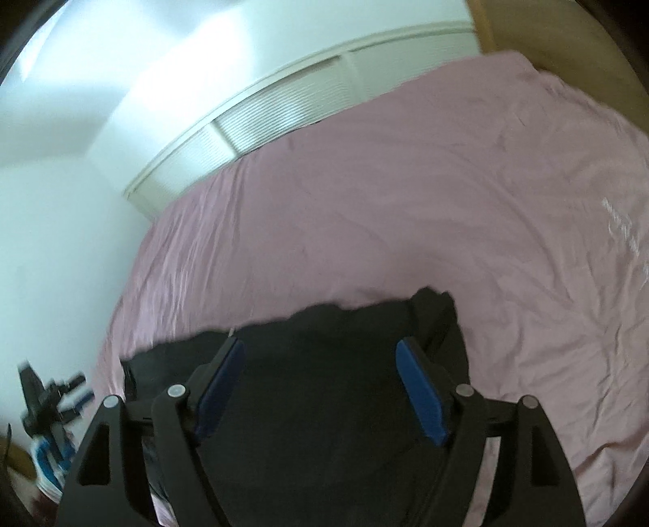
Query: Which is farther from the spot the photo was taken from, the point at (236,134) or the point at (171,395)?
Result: point at (236,134)
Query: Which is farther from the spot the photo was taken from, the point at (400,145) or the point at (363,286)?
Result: point at (400,145)
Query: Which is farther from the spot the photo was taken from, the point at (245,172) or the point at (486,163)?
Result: point at (245,172)
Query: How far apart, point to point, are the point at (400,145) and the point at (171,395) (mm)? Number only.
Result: 527
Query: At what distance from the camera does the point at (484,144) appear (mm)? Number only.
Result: 341
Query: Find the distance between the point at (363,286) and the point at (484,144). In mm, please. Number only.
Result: 355
